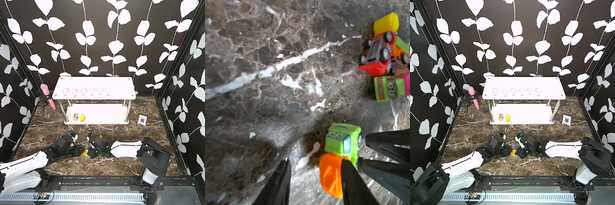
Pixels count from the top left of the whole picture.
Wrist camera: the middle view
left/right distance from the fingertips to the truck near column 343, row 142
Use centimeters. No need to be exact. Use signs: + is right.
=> 2
